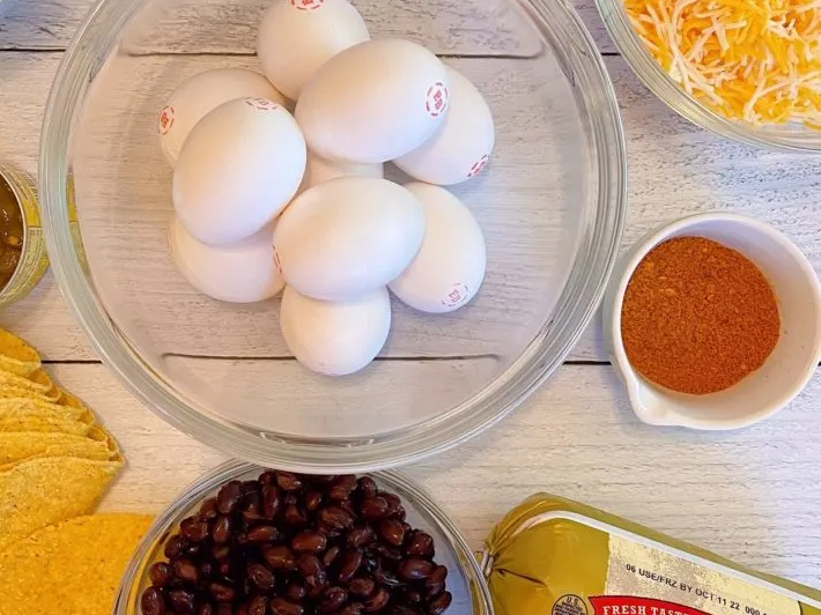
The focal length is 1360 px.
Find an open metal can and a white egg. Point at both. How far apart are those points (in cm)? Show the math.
Open metal can: at (27, 251), depth ≈ 52.7 cm
White egg: at (374, 102), depth ≈ 46.5 cm
Offset across the image ≈ 14.2 cm
Depth offset = 52.7 - 46.5 = 6.2 cm
Straight-line distance = √(offset across the image² + depth offset²) = √(14.2² + 6.2²) = 15.5 cm
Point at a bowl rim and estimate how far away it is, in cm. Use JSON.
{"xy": [578, 275], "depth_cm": 53.1}
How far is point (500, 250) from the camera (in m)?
0.544
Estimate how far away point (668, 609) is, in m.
0.513
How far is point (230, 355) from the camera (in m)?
0.544
